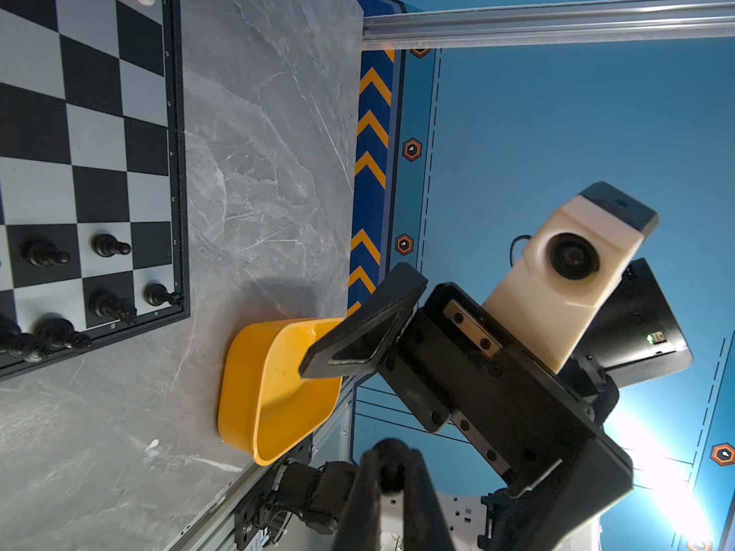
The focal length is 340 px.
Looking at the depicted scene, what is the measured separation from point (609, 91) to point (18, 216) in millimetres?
818

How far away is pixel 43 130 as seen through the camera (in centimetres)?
22.3

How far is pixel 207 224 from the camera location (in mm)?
375

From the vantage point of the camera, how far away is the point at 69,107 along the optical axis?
23.4 cm

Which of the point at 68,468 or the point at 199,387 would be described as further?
the point at 199,387

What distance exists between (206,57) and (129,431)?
0.342 m

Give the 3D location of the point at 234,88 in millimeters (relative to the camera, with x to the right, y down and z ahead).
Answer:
(-145, -194, 387)

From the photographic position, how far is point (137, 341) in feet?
1.050

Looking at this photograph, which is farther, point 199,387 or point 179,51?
point 199,387

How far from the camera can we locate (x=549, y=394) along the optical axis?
14.8cm

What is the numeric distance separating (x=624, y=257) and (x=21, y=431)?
1.223ft

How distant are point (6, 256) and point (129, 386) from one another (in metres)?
0.146

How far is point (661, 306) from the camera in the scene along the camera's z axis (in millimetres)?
178

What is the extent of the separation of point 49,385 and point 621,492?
1.166 ft

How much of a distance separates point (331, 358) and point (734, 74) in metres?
0.829

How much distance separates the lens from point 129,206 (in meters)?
0.277

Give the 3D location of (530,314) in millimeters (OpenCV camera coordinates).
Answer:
(79, 18, 157)

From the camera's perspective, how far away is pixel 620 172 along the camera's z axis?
60.9 cm

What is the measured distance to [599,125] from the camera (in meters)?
0.612

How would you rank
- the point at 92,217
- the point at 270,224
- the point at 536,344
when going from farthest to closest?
the point at 270,224 > the point at 92,217 > the point at 536,344

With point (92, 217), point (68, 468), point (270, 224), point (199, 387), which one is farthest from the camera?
point (270, 224)

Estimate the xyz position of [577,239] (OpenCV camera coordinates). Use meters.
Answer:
(0.085, -0.014, 0.130)

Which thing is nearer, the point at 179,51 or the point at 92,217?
the point at 92,217
